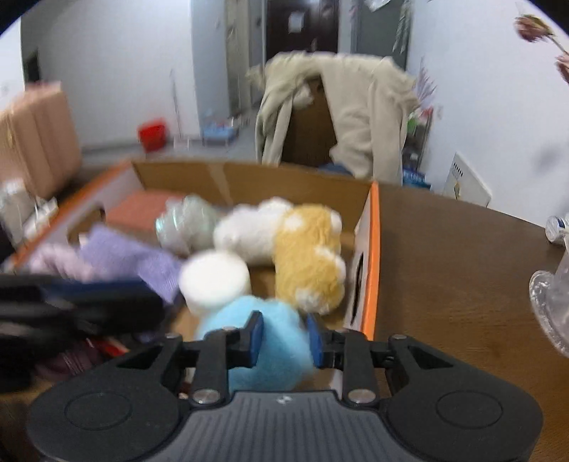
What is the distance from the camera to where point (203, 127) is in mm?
2442

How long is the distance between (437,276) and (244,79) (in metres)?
3.921

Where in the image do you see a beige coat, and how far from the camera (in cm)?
(366, 117), 73.6 cm

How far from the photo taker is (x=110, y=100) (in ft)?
7.180

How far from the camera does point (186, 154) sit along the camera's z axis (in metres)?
2.330

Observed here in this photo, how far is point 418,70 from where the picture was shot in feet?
5.155

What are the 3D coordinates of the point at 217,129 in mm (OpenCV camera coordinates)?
(-711, -1327, 2473)

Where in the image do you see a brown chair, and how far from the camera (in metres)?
(306,135), 0.839 metres

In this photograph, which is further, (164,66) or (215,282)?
(164,66)

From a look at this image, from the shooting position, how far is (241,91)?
323.2 cm

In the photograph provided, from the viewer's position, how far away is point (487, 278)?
0.830 feet

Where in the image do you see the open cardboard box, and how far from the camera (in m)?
(372, 249), 0.181 m

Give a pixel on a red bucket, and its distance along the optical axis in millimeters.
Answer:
(152, 133), 2326 millimeters

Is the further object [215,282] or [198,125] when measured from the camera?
[198,125]

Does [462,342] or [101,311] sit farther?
[462,342]

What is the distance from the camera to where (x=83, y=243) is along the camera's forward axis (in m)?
0.230

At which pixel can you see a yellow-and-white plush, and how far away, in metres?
(309, 259), 0.201 metres

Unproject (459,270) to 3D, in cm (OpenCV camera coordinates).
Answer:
(20.4, 1.7, 26.4)

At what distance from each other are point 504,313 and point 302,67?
86.7cm

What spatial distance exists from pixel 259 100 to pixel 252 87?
0.389m

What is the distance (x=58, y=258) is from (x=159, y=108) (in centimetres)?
287.7

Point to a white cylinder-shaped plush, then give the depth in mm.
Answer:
[213, 281], 207 mm

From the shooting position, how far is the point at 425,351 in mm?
78
